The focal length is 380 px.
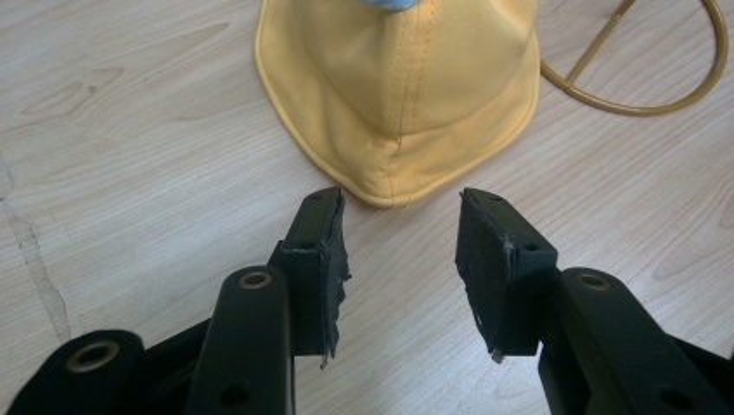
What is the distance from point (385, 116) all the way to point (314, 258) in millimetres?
108

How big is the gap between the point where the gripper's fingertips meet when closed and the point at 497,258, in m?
0.039

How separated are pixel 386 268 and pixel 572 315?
14.6 cm

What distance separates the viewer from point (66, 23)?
0.790 ft

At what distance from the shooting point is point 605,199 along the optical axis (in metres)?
0.228

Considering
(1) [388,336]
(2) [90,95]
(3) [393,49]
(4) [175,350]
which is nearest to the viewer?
(4) [175,350]

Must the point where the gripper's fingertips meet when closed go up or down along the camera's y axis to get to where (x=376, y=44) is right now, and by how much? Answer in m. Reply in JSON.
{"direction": "up", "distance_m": 0.074}

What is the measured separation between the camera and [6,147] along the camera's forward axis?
0.700 ft

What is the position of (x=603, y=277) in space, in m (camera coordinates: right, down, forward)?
(0.045, 0.013, 0.071)

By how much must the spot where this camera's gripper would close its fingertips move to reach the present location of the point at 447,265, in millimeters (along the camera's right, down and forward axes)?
(35, 25, 96)

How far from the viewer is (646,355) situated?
0.174 feet

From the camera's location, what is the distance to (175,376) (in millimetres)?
63

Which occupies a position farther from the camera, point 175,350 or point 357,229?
point 357,229

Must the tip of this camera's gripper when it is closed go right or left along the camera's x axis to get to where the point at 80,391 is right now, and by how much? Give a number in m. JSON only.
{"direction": "left", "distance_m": 0.048}

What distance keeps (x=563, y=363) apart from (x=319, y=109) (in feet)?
0.581

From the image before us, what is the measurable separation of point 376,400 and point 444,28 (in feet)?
0.568

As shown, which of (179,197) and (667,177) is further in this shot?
(667,177)

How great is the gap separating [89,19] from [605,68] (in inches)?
13.63

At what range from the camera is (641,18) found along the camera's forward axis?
0.272 metres

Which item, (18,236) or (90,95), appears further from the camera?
(90,95)

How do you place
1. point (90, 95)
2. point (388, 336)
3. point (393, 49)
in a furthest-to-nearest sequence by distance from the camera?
point (90, 95), point (388, 336), point (393, 49)

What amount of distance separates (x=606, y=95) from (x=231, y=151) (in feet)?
0.807

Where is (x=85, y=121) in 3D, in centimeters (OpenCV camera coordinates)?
(-16.7, -5.1, 22.1)

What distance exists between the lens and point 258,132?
0.741 feet

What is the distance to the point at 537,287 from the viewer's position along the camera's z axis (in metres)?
0.075

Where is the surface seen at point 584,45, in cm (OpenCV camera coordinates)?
(15.2, -11.4, 26.1)

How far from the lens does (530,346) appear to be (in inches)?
3.12
